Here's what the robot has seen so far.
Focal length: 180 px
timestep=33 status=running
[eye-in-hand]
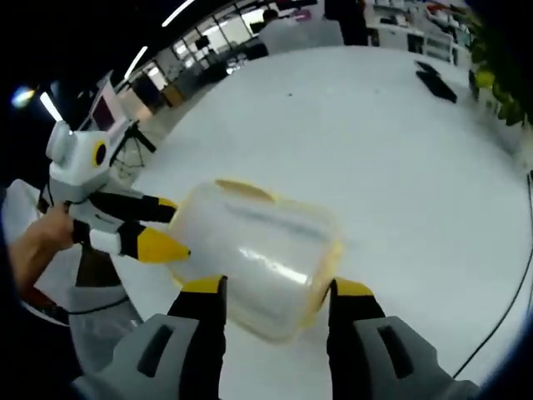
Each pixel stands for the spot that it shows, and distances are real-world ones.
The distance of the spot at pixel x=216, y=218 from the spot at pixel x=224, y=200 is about 2.4 centimeters.
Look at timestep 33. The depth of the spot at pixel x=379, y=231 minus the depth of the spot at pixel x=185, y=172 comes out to -19.4 centimeters.
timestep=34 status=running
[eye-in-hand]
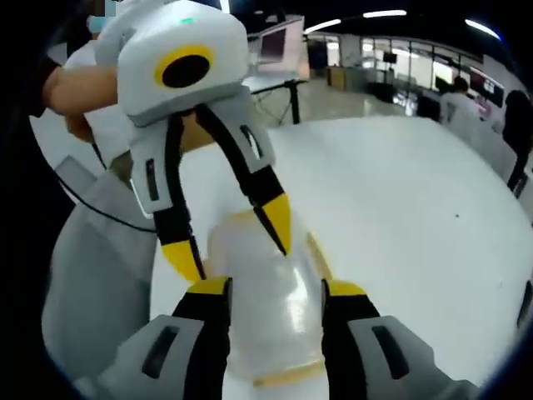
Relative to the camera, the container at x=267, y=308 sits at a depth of 18.4 centimeters.
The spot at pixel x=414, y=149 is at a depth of 38.0 centimeters.
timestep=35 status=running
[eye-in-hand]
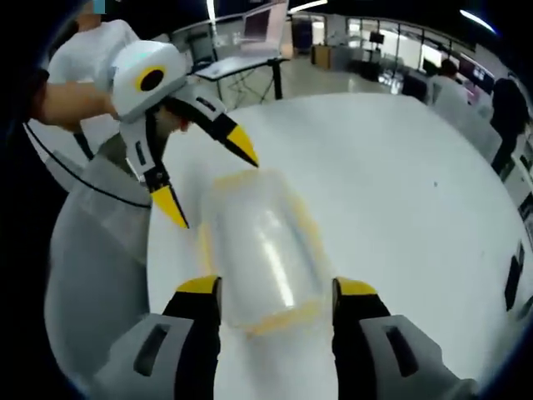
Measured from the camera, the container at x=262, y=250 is 23.2 centimeters away.
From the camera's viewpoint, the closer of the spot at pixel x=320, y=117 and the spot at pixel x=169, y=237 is the spot at pixel x=169, y=237.
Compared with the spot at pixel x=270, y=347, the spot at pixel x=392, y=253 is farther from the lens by 5.0 centimeters.
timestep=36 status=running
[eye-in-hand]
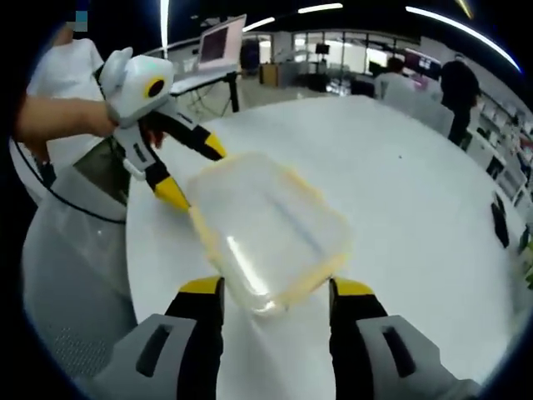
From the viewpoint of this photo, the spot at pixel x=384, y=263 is 17.8 centimeters away.
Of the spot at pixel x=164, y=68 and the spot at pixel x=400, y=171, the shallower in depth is the spot at pixel x=164, y=68.
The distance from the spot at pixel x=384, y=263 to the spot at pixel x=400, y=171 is 22.8 centimeters.
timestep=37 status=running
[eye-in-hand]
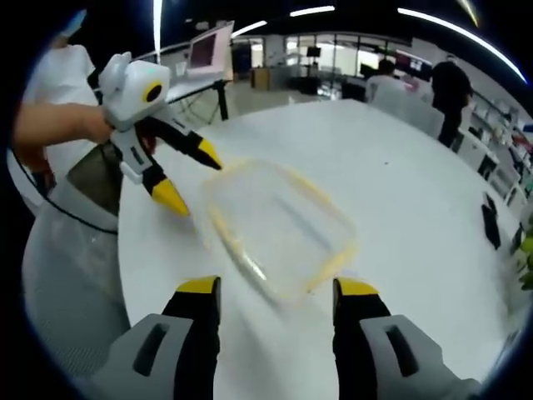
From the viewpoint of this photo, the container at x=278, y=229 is 24.5 centimeters away.
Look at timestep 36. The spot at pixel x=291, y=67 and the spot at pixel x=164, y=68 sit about 514.0 centimeters from each other.
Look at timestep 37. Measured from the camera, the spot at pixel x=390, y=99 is 72.0 centimeters away.
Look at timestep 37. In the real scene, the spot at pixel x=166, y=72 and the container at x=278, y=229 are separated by 24.6 centimeters, point to point.
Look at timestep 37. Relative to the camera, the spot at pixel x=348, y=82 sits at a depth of 330.9 centimeters.
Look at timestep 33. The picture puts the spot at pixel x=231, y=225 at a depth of 18.7 centimeters.
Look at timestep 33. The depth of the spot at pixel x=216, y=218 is 19.4 centimeters.
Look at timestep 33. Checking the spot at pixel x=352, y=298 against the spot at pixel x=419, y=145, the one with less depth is the spot at pixel x=352, y=298.
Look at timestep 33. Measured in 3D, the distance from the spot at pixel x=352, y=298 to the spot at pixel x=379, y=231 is 12.0 centimeters.
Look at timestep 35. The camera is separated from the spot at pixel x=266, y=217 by 26.3 centimeters.
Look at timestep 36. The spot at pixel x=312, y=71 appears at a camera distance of 390.5 centimeters.
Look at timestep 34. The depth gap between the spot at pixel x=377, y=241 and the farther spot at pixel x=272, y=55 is 30.3 centimeters.
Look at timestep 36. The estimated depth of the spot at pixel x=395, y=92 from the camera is 68.8 centimeters.
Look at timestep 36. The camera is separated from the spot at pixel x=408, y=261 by 17.4 centimeters.
